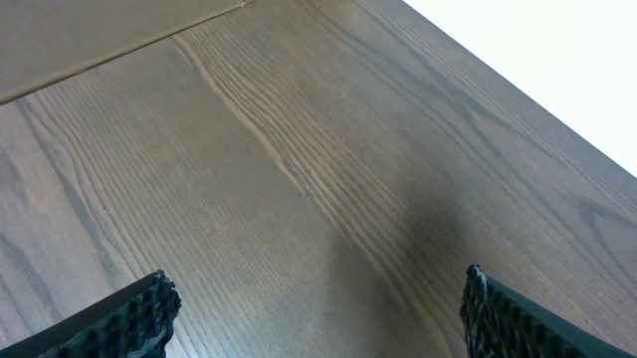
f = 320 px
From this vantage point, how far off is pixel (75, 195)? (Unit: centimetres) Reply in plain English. Pixel (75, 195) sits 31.7 cm from the camera.
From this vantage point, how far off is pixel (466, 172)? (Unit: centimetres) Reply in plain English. Pixel (466, 172) sits 38.6 cm from the camera.
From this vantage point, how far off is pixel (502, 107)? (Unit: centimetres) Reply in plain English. Pixel (502, 107) sits 44.3 cm from the camera.
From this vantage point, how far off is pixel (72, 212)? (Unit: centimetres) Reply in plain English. Pixel (72, 212) sits 30.9 cm from the camera.
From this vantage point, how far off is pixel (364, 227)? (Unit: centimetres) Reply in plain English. Pixel (364, 227) sits 33.8 cm from the camera.
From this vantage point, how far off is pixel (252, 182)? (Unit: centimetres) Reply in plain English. Pixel (252, 182) sits 34.6 cm from the camera.
